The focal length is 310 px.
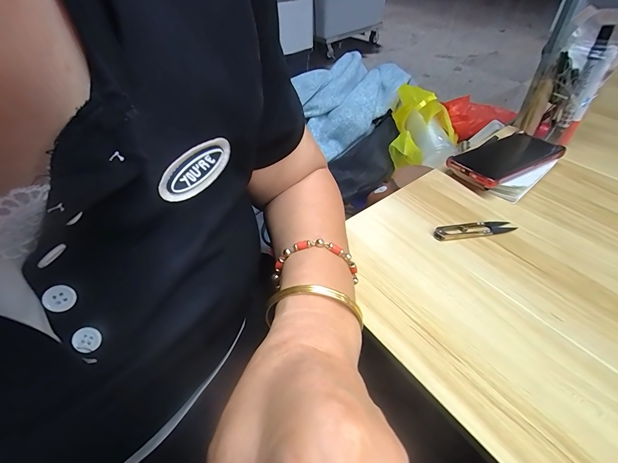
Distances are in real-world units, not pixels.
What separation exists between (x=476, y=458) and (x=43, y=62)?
2.063 feet

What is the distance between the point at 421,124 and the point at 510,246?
0.361 metres

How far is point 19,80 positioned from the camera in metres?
0.116

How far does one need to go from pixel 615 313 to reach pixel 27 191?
0.453 meters

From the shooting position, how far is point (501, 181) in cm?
41.4

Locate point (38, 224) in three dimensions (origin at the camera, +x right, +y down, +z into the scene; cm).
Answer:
(-10.9, -0.3, 12.4)

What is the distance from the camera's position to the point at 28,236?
0.124 meters

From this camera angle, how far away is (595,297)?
0.312m

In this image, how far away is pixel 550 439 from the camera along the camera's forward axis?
22.9 centimetres

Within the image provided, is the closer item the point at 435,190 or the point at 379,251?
the point at 379,251

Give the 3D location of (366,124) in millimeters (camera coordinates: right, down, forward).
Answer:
(123, -228, 659)

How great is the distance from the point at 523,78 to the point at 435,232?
2578 millimetres

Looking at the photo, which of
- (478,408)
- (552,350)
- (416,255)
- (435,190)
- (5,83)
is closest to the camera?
(5,83)

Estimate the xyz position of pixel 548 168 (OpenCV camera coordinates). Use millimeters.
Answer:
(351, -92, 450)

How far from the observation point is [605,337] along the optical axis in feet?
0.932

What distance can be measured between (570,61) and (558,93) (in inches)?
1.71

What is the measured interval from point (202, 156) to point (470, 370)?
27.3 centimetres

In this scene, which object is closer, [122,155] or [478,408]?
[122,155]

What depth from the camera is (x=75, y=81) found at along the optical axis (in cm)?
12.9

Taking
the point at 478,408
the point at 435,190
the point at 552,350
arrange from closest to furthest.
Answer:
the point at 478,408
the point at 552,350
the point at 435,190

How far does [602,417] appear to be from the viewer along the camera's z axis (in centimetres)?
23.9

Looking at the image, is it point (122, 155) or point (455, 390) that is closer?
point (122, 155)

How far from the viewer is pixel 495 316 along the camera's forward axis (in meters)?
0.301
